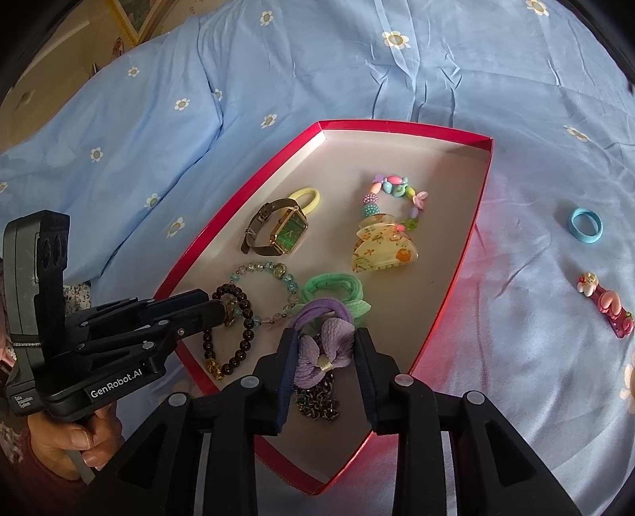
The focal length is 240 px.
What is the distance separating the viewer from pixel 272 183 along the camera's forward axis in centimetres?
25.2

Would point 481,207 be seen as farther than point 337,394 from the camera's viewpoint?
Yes

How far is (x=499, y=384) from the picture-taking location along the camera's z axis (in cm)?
8.8

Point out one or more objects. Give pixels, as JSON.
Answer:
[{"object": "bead bracelet", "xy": [397, 191]}, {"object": "blue hair tie", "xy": [586, 227]}, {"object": "pink hair clip", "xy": [605, 304]}, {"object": "metal chain", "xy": [318, 401]}, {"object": "purple flower hair tie", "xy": [326, 345]}, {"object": "green hair tie", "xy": [333, 292]}]

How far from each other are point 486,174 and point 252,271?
197 millimetres

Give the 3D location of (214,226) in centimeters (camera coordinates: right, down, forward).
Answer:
(-10.6, -4.5, 21.9)

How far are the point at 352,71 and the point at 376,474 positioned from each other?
1.725 feet

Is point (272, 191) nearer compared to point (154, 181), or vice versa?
point (272, 191)

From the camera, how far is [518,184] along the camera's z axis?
0.156m

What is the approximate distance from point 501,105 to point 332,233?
32.5 centimetres

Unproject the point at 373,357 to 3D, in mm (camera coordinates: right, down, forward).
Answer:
(21, 34, 93)

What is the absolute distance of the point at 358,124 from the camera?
0.782 ft

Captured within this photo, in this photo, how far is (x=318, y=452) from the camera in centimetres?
10.5

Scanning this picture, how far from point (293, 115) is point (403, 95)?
22.8cm

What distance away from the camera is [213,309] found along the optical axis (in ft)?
0.495

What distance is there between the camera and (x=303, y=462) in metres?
0.103

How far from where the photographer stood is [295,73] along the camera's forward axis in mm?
393

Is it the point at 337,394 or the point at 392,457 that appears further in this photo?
the point at 337,394
